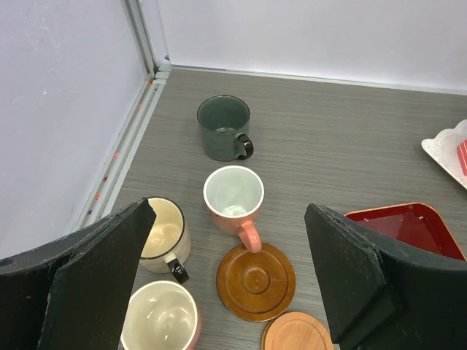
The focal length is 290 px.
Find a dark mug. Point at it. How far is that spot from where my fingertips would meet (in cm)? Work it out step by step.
Where the fingertips would meet: pixel (227, 211), depth ~ 14.9 cm
Dark mug: pixel (222, 114), depth ~ 53.1 cm
Ahead = object depth - fingertip depth = 53.1 - 14.9 = 38.2 cm
Right of the fingertips ~ -1.8 cm
Down from the fingertips ~ -13.2 cm
Total distance = sqrt(ahead**2 + right**2 + down**2) = sqrt(38.2**2 + (-1.8)**2 + (-13.2)**2) = 40.5 cm
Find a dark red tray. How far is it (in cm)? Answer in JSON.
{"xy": [414, 224], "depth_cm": 46.1}
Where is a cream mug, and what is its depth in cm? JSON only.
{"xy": [234, 189], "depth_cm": 43.9}
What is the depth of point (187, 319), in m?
0.376
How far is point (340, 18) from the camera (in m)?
0.566
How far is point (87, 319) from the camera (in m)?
0.087
